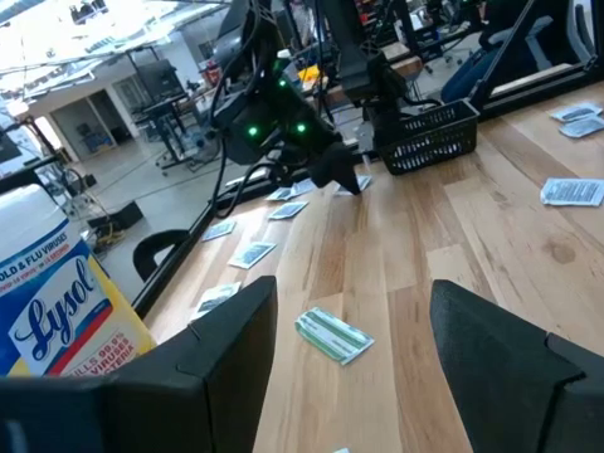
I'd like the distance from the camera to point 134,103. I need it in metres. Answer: Approx. 4.81 m.
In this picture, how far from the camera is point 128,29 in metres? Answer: Approx. 4.59 m.
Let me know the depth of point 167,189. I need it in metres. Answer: Approx. 4.23 m.
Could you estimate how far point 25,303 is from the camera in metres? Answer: Approx. 0.32 m.
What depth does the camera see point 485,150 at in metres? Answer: Approx. 0.61 m.
